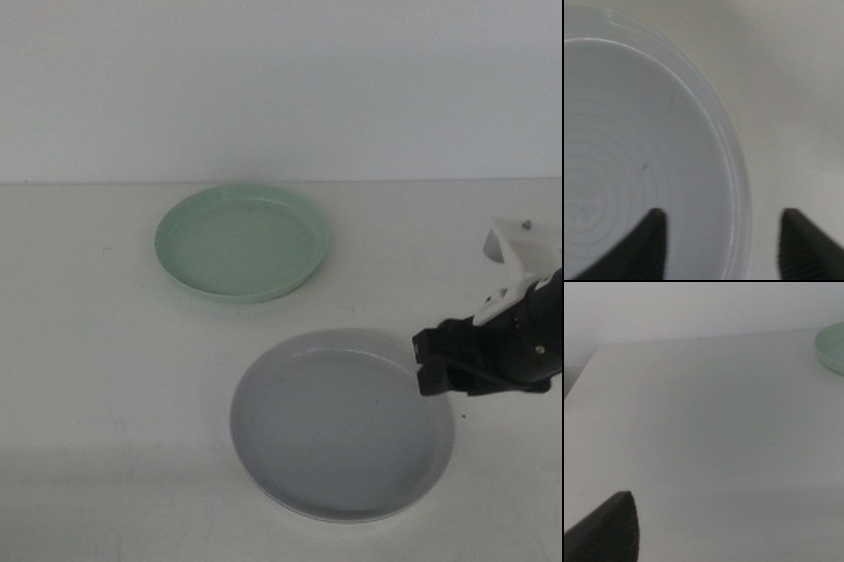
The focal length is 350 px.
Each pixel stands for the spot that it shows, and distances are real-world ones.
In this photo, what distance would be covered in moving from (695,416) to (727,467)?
10.1 cm

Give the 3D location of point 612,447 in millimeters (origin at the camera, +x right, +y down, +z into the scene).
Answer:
(-96, 27, 382)

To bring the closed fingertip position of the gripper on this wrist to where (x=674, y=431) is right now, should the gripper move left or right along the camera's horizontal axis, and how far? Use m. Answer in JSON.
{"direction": "left", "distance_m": 0.047}

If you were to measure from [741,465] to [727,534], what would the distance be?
0.080 metres

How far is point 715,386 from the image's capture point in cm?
47.3

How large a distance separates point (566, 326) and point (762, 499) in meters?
0.483

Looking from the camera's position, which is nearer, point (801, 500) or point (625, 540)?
point (625, 540)

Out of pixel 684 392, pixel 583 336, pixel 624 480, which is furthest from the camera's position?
pixel 583 336

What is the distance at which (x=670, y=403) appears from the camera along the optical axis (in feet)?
1.475

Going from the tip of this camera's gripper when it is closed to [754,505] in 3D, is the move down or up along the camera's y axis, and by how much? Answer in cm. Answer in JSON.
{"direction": "down", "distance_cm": 3.9}

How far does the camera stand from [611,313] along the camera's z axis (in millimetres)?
604

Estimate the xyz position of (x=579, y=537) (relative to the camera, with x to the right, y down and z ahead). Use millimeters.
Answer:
(-30, 28, 90)

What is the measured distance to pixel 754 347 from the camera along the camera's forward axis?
1.875 feet

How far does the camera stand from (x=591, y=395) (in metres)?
0.488

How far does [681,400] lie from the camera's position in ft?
1.484

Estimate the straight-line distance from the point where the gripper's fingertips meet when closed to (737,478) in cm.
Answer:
20.4

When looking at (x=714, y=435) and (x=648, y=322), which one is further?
(x=648, y=322)

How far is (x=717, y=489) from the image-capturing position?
1.024 ft

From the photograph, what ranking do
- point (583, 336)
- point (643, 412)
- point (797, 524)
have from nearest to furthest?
point (797, 524) → point (643, 412) → point (583, 336)

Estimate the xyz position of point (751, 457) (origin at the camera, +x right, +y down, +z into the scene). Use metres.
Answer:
(0.047, 0.035, 0.342)

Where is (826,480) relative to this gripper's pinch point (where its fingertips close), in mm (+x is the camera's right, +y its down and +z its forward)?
(94, 21, 186)

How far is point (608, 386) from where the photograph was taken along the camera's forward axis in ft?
1.653

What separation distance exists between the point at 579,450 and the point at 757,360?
28.5 cm

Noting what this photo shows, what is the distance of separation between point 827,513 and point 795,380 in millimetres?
231

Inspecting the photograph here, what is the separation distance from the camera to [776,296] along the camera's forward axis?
22.88 inches

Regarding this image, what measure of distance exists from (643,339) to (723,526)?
434mm

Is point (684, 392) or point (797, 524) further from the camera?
point (684, 392)
